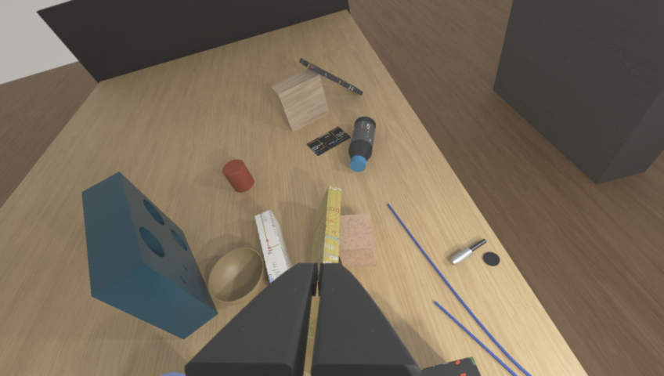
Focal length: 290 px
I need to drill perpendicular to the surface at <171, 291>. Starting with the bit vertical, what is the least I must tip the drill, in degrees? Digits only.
90

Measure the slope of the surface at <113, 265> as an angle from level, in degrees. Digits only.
0

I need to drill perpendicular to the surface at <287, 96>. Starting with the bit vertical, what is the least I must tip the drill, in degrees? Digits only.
90

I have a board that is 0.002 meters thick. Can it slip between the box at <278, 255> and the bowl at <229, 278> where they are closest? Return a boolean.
True

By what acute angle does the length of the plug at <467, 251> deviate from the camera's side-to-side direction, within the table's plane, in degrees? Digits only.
28

